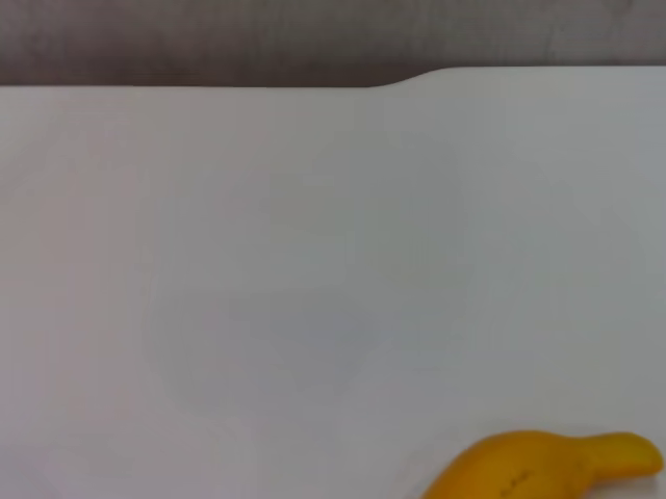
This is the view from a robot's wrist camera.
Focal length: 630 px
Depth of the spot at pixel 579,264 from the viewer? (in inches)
It's 13.6 in away.
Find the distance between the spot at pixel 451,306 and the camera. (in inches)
Roughly 13.3 in from the viewpoint.
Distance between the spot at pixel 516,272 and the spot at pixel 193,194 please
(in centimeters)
I get 19.6 cm.
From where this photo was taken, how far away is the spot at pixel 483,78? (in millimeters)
Roughly 426 mm from the viewpoint.
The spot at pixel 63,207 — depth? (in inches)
Around 15.2 in.
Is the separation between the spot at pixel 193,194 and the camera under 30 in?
yes
